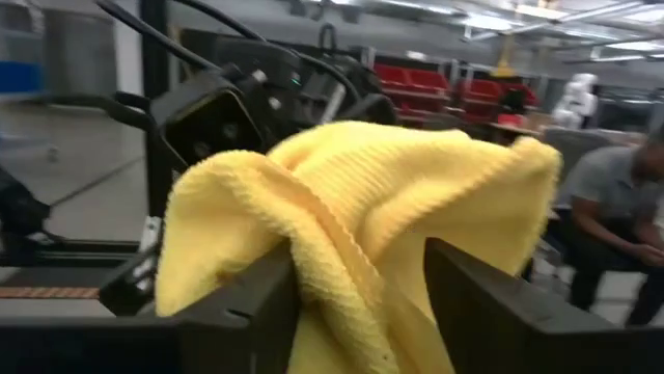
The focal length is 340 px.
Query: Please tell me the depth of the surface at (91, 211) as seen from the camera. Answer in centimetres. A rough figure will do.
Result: The range from the camera to the surface at (91, 211) is 263 centimetres.
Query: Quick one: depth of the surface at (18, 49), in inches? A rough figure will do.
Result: The distance from the camera to the surface at (18, 49) is 136 inches.
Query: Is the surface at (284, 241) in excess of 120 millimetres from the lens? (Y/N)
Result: N
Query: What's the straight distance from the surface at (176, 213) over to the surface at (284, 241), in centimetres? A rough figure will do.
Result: Measured point to point, the surface at (176, 213) and the surface at (284, 241) are 3 centimetres apart.
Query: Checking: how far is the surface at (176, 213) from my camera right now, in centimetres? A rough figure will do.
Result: The surface at (176, 213) sits 9 centimetres from the camera.
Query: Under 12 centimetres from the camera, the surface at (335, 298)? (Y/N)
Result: Y
